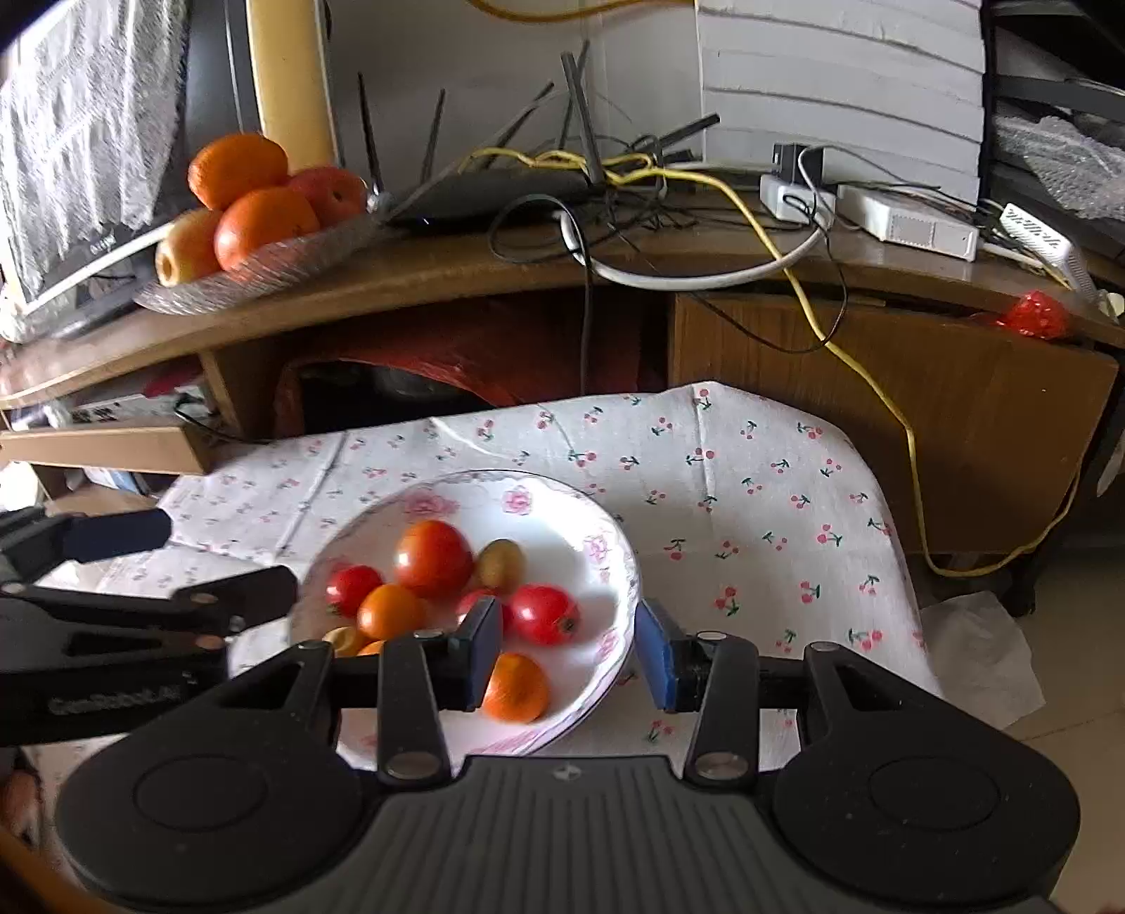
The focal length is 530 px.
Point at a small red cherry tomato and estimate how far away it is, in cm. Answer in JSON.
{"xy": [545, 614], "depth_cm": 23.6}
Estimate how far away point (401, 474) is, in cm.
37.5
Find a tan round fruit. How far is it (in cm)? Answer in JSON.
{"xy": [501, 563], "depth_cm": 26.4}
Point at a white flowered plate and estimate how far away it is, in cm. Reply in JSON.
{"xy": [576, 547], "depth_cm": 28.2}
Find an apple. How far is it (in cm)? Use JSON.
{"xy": [185, 255], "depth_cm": 30.9}
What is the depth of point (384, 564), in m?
0.292
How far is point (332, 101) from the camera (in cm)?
40.7
